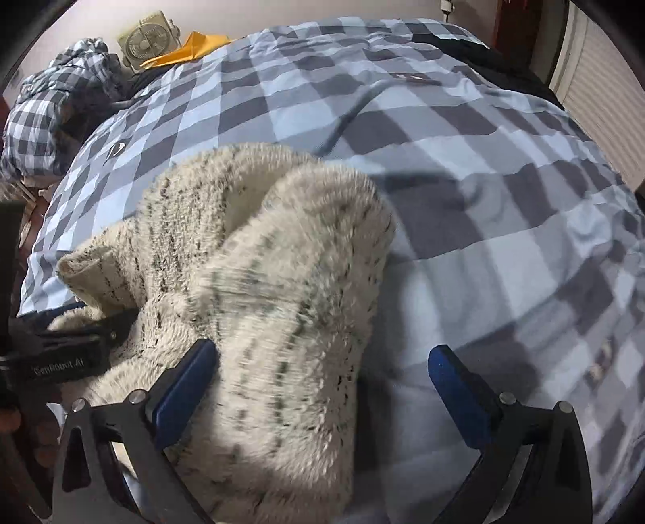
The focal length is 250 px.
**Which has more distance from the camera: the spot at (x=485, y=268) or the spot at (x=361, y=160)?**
Farther: the spot at (x=361, y=160)

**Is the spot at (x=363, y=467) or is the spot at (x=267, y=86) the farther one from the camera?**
the spot at (x=267, y=86)

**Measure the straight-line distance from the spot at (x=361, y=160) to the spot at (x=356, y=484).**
I get 26.8 cm.

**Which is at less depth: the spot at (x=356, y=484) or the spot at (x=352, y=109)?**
Looks like the spot at (x=356, y=484).

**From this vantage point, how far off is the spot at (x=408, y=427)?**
About 13.6 cm from the camera.

